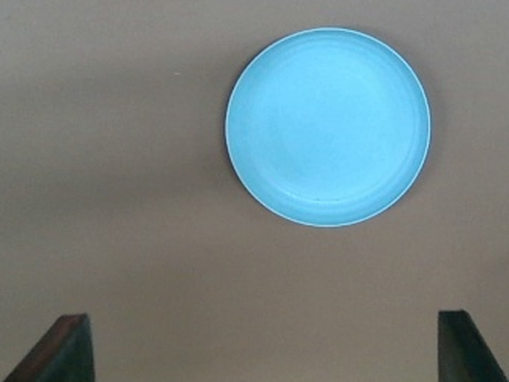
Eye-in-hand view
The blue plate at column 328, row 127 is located 43.2 centimeters from the end effector's fingertips.
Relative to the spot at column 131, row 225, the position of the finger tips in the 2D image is lower.
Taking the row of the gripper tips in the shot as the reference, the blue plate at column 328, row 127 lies above it.
